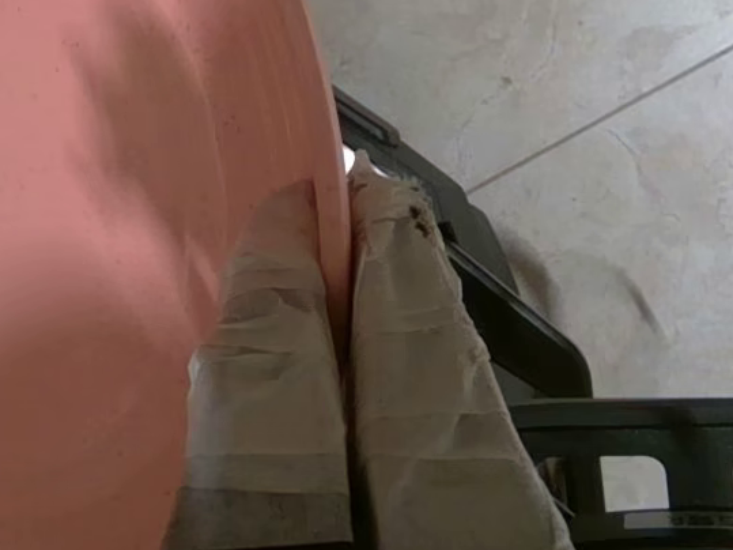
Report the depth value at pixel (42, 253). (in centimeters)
Approx. 18.7 centimeters.

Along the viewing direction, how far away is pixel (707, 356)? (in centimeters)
Approx. 67.6 centimeters.

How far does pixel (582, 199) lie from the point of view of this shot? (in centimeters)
Approx. 66.6 centimeters.

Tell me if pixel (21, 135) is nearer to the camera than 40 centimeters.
Yes.

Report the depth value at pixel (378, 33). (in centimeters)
Approx. 66.6 centimeters.

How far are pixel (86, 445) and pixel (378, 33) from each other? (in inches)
Approx. 20.9 inches.

